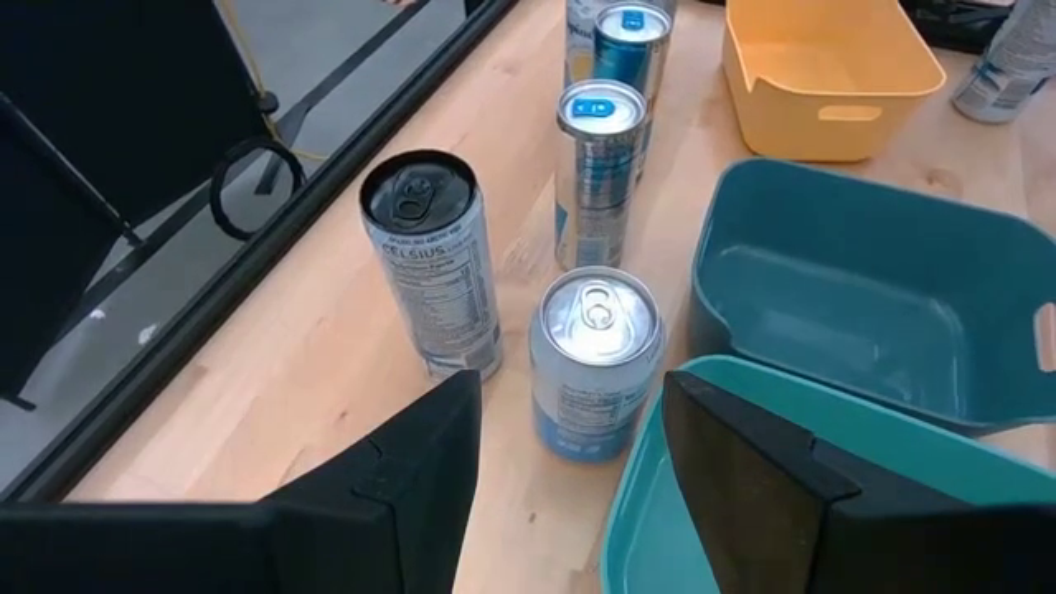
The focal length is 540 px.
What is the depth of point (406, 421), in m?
0.08
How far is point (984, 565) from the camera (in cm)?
4.0
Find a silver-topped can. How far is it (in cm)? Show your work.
Position in the image: (596, 363)
Edge pixels: (532, 364), (660, 364)
Size in pixels = 660 - 532 = 128 px
Actual size ~ 6.1 cm
Depth = focal length * actual size / size in pixels = 540 * 6.1 / 128 = 25.7 cm
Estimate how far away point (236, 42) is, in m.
1.31
